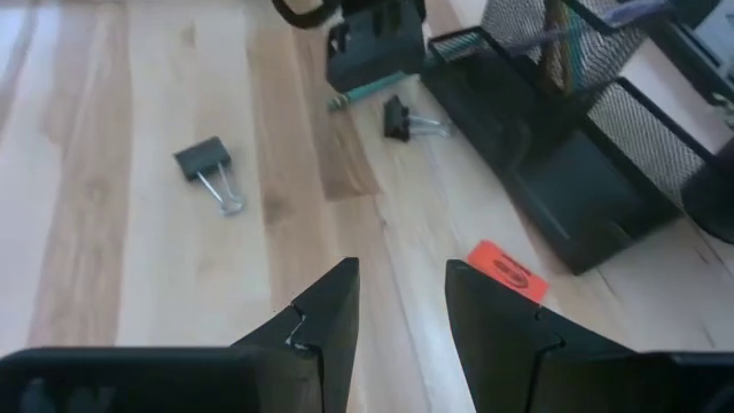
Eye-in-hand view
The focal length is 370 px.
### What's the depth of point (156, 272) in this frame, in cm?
22.8

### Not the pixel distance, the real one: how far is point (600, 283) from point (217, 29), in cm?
37.6

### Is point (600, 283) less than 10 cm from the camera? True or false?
false

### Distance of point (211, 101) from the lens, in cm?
29.8

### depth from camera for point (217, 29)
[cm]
34.1

